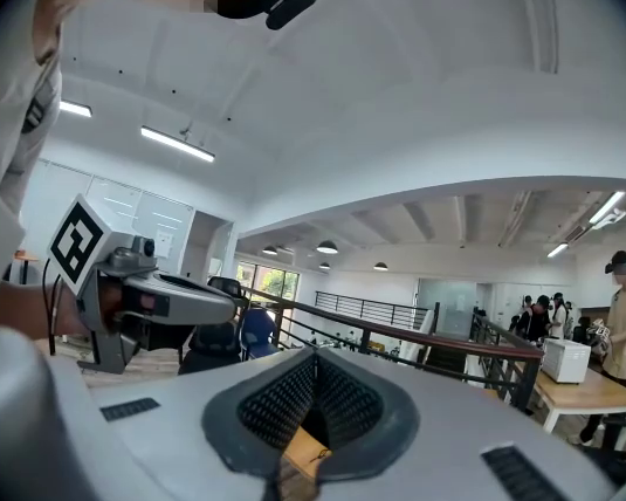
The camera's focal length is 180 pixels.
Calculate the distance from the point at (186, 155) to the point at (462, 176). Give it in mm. 4319 millimetres
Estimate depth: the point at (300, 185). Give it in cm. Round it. 256 centimetres
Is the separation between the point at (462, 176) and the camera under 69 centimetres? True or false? false
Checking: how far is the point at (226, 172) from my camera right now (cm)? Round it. 350 centimetres
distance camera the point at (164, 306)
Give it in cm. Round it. 12 centimetres
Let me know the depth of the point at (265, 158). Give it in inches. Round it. 131 inches
